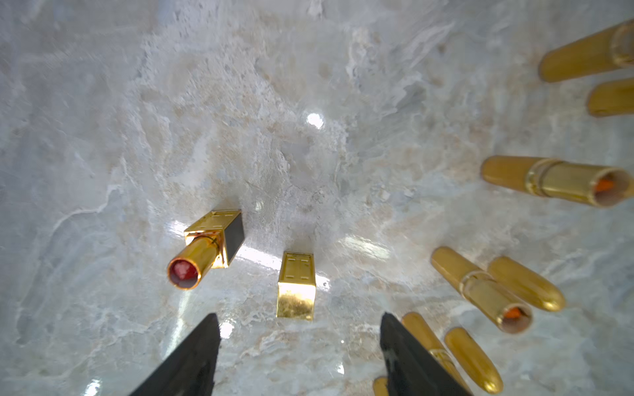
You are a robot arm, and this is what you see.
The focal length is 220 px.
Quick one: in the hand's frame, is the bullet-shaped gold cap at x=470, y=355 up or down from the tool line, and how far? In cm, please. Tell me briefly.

You'd move 7.6cm down.

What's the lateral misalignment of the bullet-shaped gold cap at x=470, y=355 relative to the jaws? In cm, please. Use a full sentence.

I need to move sideways to line up with the bullet-shaped gold cap at x=470, y=355, and the move is 11.8cm to the right.

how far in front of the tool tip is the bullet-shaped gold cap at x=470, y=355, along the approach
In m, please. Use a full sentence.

The approach depth from the fingertips to the bullet-shaped gold cap at x=470, y=355 is about 0.033m.

